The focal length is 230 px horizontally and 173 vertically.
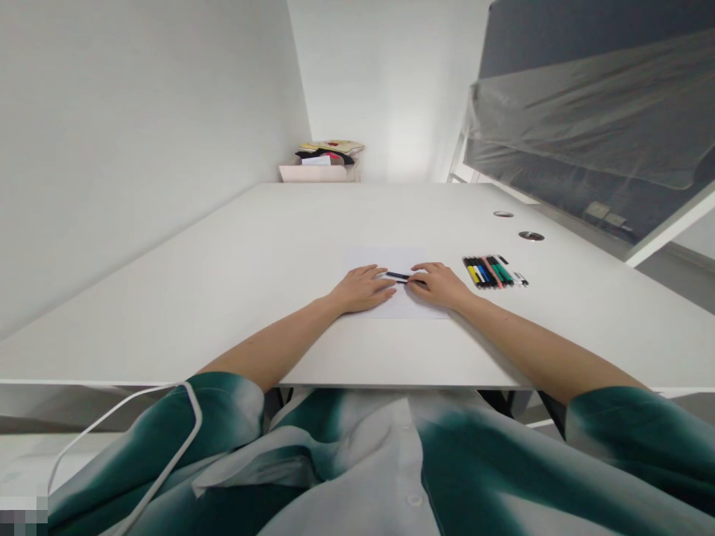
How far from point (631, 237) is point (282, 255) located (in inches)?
39.02

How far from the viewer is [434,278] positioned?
0.416 metres

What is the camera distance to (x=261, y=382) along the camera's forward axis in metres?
0.285

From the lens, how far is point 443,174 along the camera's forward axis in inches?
100.68

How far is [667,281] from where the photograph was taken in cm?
98.3

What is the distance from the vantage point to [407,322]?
428mm

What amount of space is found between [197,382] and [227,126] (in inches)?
60.31

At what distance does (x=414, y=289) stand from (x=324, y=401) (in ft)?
0.923

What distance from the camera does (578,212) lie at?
31.49 inches

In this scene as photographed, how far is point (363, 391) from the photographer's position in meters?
0.365

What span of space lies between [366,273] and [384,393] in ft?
0.865

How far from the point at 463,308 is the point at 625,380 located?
0.196m

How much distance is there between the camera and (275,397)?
0.494 m

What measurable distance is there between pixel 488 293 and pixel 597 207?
67.9 centimetres

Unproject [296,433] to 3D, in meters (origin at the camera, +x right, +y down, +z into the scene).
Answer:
(-0.072, 0.264, 0.280)

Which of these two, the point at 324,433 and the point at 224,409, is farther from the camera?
the point at 324,433

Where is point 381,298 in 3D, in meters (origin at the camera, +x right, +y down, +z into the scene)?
(0.047, 0.076, 0.433)

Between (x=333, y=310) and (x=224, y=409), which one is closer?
(x=224, y=409)

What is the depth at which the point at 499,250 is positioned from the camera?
1.960 feet

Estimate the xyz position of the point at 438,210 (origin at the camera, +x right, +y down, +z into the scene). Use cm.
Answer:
(31.6, -29.7, 88.1)
